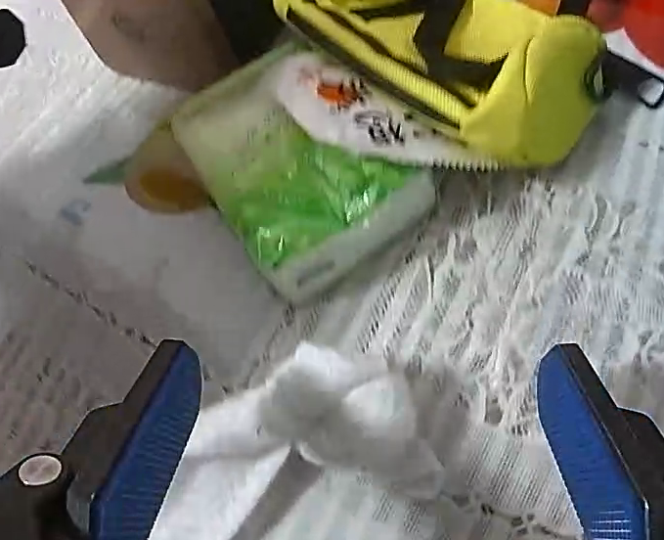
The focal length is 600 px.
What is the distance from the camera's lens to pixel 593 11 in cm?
19.7

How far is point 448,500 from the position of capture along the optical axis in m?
0.136

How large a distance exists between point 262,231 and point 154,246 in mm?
56

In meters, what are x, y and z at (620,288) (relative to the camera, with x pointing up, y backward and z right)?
(-0.006, -0.149, 0.077)

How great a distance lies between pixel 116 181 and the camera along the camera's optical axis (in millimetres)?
215

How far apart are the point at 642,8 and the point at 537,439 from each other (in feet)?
0.540

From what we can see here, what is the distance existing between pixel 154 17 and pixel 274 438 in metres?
0.148

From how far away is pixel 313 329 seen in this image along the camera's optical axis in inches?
6.57

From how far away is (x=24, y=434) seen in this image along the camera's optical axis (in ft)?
0.573

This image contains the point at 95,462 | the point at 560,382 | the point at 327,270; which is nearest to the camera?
the point at 95,462

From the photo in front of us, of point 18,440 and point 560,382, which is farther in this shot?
point 18,440

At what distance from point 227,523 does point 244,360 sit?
0.046 metres

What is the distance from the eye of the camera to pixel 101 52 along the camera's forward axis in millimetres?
238

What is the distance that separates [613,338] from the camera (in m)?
0.143

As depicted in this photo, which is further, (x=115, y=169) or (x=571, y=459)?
(x=115, y=169)

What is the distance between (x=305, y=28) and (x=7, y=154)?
0.155m

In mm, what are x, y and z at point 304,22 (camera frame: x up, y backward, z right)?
(80, -183, -10)

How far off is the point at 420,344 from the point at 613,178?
0.077m

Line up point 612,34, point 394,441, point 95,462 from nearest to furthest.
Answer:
1. point 95,462
2. point 394,441
3. point 612,34

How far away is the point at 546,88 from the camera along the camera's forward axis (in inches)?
6.01

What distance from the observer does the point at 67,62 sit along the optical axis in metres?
0.266

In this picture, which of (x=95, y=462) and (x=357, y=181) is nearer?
(x=95, y=462)

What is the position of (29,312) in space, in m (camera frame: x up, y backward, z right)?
(-0.018, -0.196, -0.108)
